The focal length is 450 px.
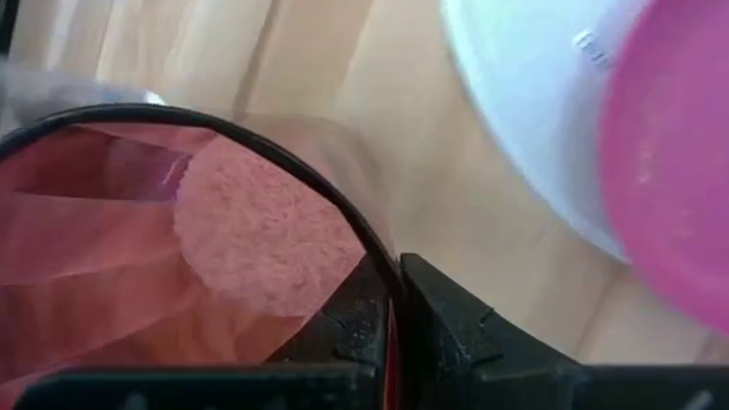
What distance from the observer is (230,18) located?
0.746ft

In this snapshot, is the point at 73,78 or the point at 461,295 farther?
the point at 73,78

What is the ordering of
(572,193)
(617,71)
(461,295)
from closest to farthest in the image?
(461,295) → (617,71) → (572,193)

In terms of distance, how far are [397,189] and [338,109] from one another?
0.051 m

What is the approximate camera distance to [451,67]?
221 millimetres

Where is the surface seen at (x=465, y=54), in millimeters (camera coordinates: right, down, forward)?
(49, -73, 219)

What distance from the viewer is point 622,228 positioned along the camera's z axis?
0.657ft

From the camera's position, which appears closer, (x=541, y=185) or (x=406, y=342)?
(x=406, y=342)

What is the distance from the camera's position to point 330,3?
22.1 cm

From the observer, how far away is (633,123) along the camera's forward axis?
0.673 feet

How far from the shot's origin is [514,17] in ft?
0.700

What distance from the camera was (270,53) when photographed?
22.9cm

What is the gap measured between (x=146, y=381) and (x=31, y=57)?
0.929ft

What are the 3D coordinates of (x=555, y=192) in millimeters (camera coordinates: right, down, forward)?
(95, -6, 226)

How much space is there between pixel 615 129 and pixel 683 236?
0.065 m

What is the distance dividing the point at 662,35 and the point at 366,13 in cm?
13.3

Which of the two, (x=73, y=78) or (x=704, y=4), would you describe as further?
(x=73, y=78)

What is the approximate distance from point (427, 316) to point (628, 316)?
8.05 inches

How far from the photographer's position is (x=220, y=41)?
0.230m

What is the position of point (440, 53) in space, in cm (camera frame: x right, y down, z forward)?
(3.7, -7.5, 22.0)

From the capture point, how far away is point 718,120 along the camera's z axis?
208 millimetres

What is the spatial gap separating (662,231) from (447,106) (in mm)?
117

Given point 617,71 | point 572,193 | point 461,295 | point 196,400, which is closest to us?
point 196,400
